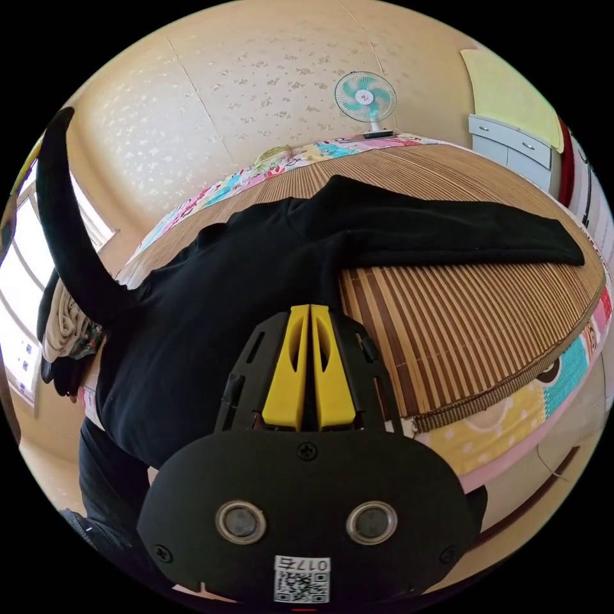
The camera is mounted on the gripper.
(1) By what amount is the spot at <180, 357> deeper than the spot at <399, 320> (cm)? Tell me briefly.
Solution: Around 4.3 centimeters, I think.
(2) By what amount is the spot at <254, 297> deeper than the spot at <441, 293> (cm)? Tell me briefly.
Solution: Around 5.8 centimeters, I think.
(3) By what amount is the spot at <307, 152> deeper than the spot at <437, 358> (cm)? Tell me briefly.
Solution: Around 71.7 centimeters, I think.
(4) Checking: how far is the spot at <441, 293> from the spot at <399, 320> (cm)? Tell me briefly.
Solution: Straight line: 5.4 centimeters.
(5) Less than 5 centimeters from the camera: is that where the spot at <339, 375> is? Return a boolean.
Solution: false
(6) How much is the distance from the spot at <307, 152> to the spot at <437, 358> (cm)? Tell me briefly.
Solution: 124.5 centimeters
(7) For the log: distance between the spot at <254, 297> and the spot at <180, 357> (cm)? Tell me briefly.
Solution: Looks like 12.1 centimeters.
